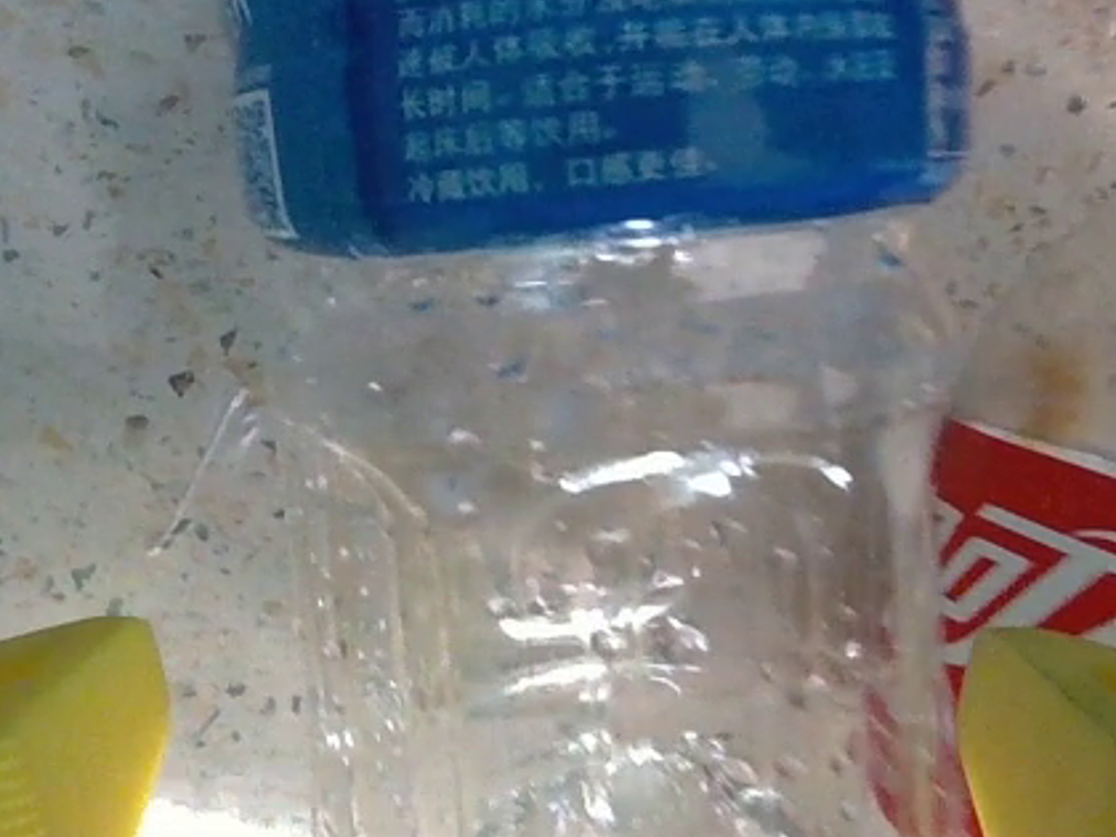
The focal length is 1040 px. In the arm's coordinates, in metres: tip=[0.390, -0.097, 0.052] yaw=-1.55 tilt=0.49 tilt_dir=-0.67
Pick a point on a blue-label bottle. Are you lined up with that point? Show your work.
Blue-label bottle: pixel (601, 9)
Where the gripper would land: (468, 546)
Gap right in the picture ≈ -0.005 m (measured in the arm's xy plane; from this camera angle, the point appears right of the landing spot)
Gap up in the picture ≈ 0.055 m
Picture right, in the arm's axes = (cos(yaw), sin(yaw)) = (cos(-1.55), sin(-1.55)) = (0.021, -1.000)
Picture up, in the arm's axes = (-sin(yaw), cos(yaw)) = (1.000, 0.021)
Move = gap right · picture right + gap up · picture up = -0.005 · (0.021, -1.000) + 0.055 · (1.000, 0.021) = (0.055, 0.006) m
Target = tip + move = (0.390, -0.097) + (0.055, 0.006) = (0.445, -0.091) m
Length of the move = √(0.055² + 0.006²) = 0.055 m
Lined up (within 0.02 m)? 0.055 ≥ 0.02, so no
